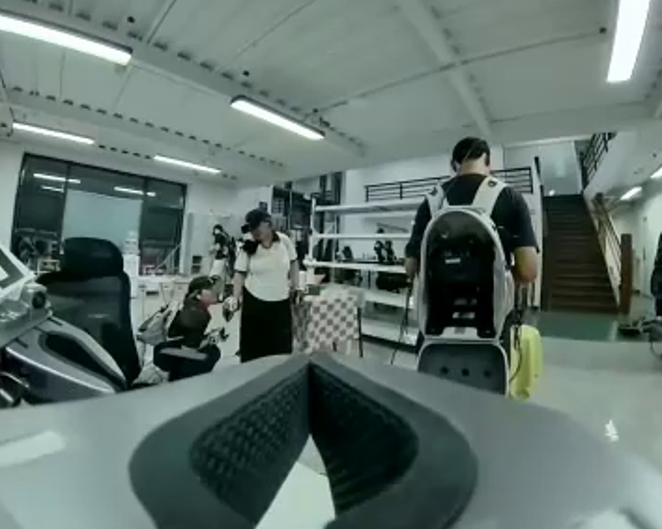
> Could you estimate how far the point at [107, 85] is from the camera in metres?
2.20 m.
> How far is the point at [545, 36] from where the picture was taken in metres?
1.47 m.
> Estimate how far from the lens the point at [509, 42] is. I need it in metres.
1.62 m.
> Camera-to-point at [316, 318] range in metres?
2.49 m.
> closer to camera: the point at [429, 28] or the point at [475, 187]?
The point at [475, 187].
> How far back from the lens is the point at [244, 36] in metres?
1.73 m.
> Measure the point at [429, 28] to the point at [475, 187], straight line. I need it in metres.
1.31 m.
